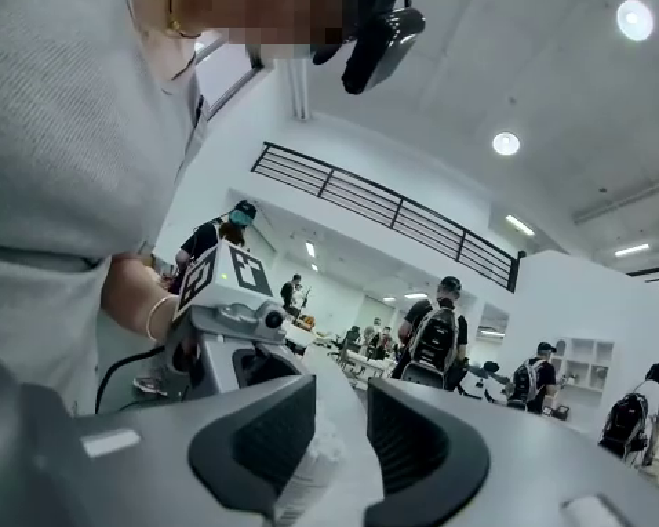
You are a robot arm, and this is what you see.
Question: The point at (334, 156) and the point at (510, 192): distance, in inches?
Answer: 176.1 in

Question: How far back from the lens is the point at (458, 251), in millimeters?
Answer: 3836 mm

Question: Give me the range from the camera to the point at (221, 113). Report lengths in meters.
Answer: 2.737 m

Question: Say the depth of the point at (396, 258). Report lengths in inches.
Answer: 143.9 in

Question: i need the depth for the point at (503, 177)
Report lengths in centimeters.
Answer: 405.3 cm

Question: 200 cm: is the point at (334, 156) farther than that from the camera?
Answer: yes

